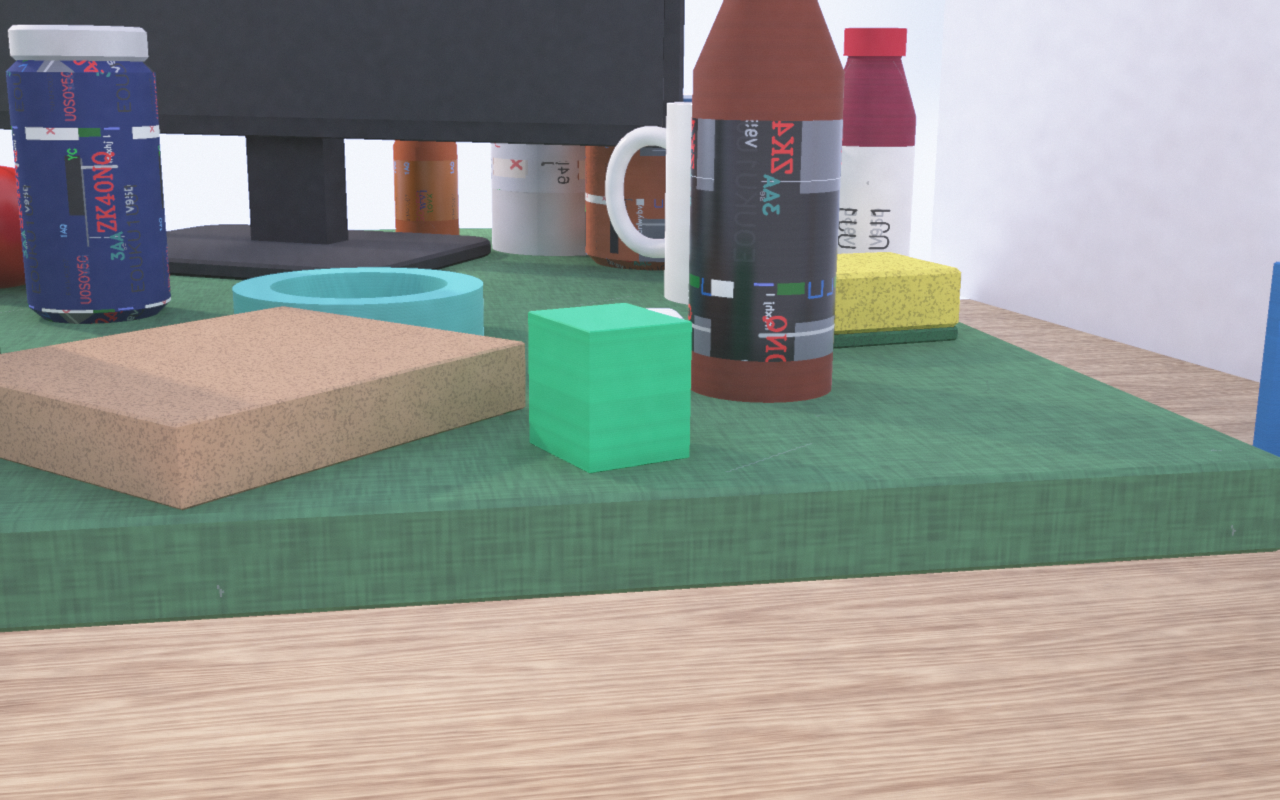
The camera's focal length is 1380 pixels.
- Estimate depth: the box seen at column 245, row 399. Answer in a sentence.
- Judging by eye, the box seen at column 245, row 399 is 39.2 centimeters from the camera.
- Tell me the distance from the viewpoint to the bottle seen at column 426, row 187. Answer in a sentence.
- Measured from the camera, the bottle seen at column 426, row 187 is 93.5 centimeters away.
- distance camera the jar seen at column 88, row 173
Answer in a sentence.
- The distance between the lens and the jar seen at column 88, row 173 is 61.7 centimeters.
- Is the camera more than 80 centimeters away from the spot at column 599, row 380? Answer yes or no.
- no
